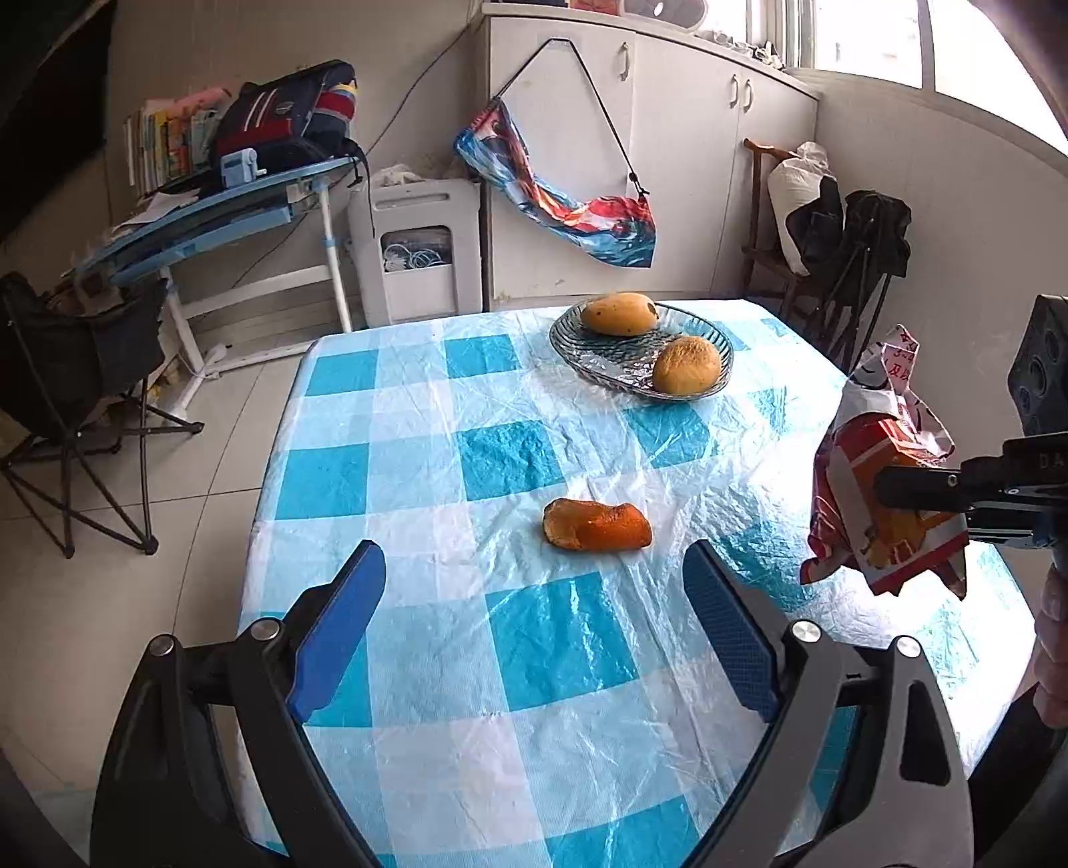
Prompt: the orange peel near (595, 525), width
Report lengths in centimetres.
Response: 2.3 centimetres

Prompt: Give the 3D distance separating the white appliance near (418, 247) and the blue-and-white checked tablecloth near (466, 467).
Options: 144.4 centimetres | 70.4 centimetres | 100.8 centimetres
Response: 100.8 centimetres

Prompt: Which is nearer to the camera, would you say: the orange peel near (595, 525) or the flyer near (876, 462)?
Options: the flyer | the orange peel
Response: the flyer

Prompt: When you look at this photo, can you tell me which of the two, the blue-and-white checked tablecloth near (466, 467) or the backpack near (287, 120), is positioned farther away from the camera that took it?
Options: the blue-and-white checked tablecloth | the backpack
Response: the backpack

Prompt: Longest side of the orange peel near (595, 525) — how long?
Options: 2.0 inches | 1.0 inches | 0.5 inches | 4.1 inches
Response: 2.0 inches

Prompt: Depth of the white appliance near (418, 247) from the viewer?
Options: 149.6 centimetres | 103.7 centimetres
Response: 103.7 centimetres

